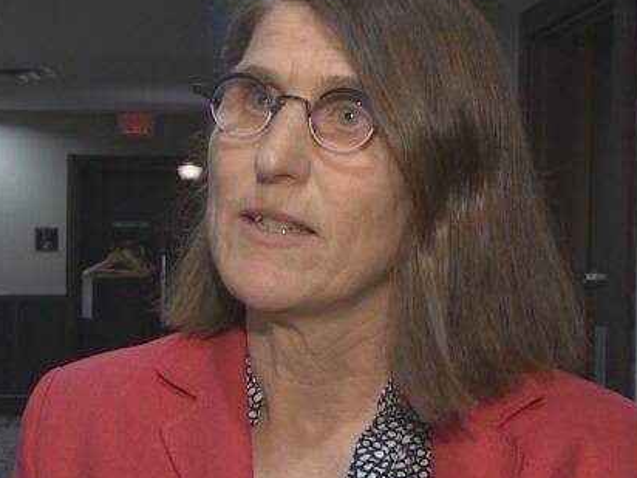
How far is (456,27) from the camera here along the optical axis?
3.12 ft

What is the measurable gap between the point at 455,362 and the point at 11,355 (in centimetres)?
852

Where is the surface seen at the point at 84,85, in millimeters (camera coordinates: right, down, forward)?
(-1552, -1015, 7359)

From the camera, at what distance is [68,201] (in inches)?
357

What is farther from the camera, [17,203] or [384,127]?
[17,203]

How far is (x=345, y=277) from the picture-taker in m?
0.94

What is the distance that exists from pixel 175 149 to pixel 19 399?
2.41 metres

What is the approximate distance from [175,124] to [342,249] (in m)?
8.38

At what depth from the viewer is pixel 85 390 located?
105 centimetres

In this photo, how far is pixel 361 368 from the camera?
1033mm

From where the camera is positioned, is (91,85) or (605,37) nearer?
(605,37)

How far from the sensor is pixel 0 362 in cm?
903

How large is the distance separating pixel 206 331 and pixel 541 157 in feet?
7.69

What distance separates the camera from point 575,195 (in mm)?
3332

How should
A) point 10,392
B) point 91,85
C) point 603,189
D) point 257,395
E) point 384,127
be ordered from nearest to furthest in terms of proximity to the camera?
point 384,127 → point 257,395 → point 603,189 → point 91,85 → point 10,392

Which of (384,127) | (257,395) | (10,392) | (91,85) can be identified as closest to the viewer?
(384,127)

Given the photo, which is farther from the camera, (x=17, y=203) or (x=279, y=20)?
(x=17, y=203)

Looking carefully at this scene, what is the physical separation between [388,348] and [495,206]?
158mm

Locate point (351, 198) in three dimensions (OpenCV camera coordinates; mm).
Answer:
(27, -33, 926)

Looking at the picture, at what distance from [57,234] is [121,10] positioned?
4541 mm

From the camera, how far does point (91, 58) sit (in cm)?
616

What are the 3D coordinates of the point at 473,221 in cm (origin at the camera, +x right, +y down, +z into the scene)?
(14, -1, 99)

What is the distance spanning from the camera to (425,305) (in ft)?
3.23
